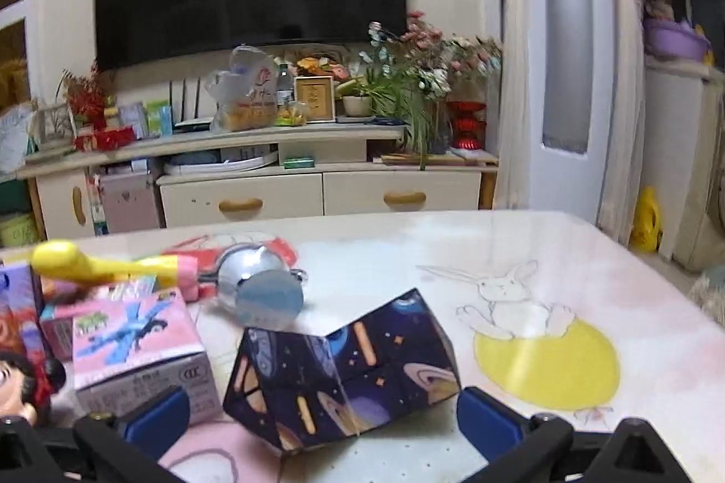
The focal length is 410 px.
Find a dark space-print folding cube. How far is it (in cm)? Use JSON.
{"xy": [342, 373], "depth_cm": 19.6}
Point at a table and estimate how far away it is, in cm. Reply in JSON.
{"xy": [604, 293], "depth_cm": 29.2}
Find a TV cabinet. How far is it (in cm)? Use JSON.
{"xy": [272, 182], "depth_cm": 123.5}
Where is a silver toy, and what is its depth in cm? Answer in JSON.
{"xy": [255, 282], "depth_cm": 24.0}
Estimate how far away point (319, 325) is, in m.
0.278
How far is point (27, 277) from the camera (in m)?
0.216
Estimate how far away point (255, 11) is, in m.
1.191
